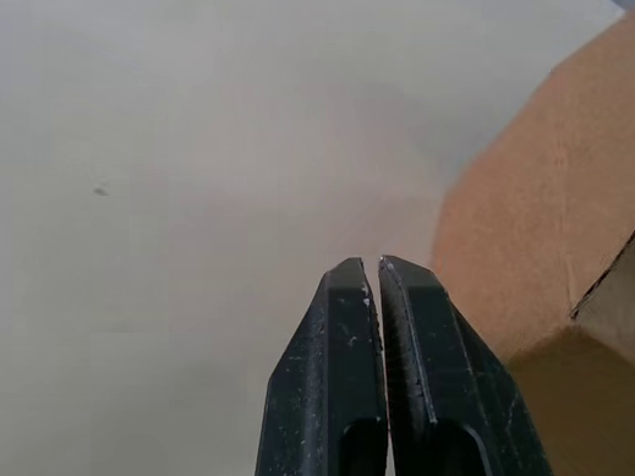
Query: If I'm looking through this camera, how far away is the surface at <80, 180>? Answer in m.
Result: ~0.130 m.
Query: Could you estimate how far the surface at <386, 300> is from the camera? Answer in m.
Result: ~0.081 m.
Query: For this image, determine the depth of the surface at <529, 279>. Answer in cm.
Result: ~9.0 cm.
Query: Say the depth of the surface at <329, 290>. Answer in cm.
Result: ~7.7 cm.
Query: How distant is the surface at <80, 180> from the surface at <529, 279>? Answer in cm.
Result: ~11.3 cm.
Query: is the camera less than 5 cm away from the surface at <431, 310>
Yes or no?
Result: No.
